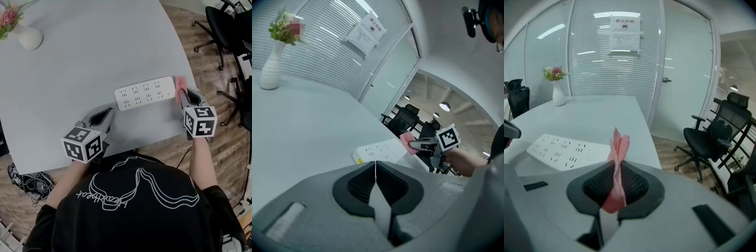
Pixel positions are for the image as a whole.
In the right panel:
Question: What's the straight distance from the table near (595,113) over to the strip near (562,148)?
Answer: 27.4 cm

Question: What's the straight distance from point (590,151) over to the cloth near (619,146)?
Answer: 9.1 cm

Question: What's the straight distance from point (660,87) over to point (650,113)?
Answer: 36.9 cm

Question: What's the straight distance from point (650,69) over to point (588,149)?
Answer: 102.0 cm

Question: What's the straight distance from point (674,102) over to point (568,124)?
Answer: 140.6 cm

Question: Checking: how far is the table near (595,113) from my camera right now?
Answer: 37.8 cm

